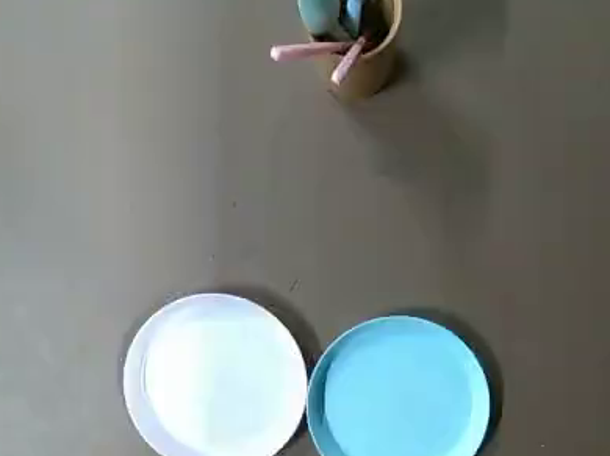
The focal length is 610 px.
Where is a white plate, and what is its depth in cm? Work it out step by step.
Location: (216, 380)
Opposite edges: (124, 383), (305, 383)
Size in the image = 305 - 124 = 181 px
Real size ≈ 18.3 cm
Distance = focal length × real size / size in the image = 610 × 18.3 / 181 = 61.7 cm
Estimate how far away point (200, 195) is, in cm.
60.1
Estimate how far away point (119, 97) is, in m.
0.591
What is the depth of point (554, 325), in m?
0.613
